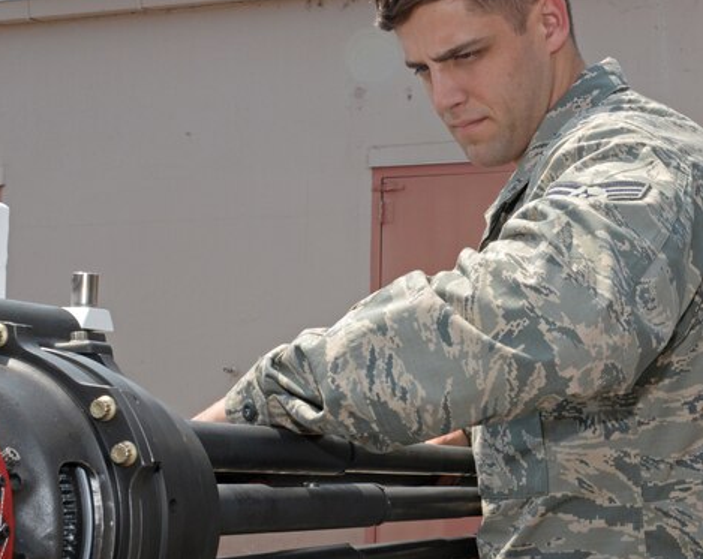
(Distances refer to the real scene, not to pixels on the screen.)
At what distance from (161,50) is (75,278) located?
7677mm

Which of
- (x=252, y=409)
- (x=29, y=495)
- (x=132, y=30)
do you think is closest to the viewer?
(x=29, y=495)

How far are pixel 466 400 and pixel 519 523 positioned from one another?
42 centimetres

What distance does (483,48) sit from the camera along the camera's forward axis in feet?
6.53

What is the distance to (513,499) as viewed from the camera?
1.93 meters

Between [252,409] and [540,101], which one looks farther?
[540,101]

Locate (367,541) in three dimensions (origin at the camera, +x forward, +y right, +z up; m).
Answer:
(8.00, 0.09, -1.44)

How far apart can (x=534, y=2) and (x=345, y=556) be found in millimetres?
800

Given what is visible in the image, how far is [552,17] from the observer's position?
6.73 ft

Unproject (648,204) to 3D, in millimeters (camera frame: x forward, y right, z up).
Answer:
(1650, 331, 84)

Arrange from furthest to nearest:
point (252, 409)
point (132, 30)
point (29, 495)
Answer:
1. point (132, 30)
2. point (252, 409)
3. point (29, 495)

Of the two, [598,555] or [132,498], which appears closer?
[132,498]

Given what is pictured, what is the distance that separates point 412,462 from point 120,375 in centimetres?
60

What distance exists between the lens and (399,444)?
5.38 feet

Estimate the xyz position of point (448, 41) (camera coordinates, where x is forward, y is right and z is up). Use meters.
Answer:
(1.97, 0.13, 0.32)

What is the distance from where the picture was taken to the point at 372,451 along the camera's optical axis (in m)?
1.91

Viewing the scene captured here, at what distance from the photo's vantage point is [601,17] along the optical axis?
8474mm

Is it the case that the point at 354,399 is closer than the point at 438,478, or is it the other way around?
the point at 354,399

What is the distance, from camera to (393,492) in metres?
2.11

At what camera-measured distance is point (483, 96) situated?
2039mm

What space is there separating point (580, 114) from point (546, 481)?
1.67ft

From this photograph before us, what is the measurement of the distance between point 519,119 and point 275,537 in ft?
21.1

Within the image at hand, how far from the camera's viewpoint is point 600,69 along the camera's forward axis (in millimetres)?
2108
